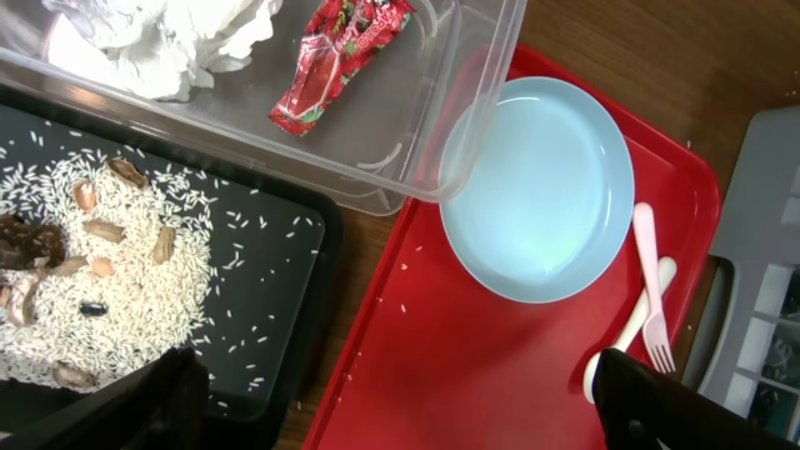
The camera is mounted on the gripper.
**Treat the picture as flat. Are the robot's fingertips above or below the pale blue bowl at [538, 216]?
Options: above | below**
below

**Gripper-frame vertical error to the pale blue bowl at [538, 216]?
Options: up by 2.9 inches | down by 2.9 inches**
down by 2.9 inches

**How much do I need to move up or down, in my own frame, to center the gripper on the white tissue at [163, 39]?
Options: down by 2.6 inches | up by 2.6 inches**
up by 2.6 inches

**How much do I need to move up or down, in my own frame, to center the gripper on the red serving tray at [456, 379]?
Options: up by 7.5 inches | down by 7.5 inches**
down by 7.5 inches

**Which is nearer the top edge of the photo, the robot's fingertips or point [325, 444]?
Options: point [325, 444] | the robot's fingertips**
the robot's fingertips

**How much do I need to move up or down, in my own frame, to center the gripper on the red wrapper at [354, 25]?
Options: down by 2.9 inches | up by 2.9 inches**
up by 2.9 inches

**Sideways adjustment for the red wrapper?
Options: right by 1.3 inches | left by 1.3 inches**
left by 1.3 inches

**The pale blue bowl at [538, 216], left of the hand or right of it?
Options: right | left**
right

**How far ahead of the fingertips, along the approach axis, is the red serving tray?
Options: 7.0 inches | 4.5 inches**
7.0 inches

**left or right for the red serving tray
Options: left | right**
right

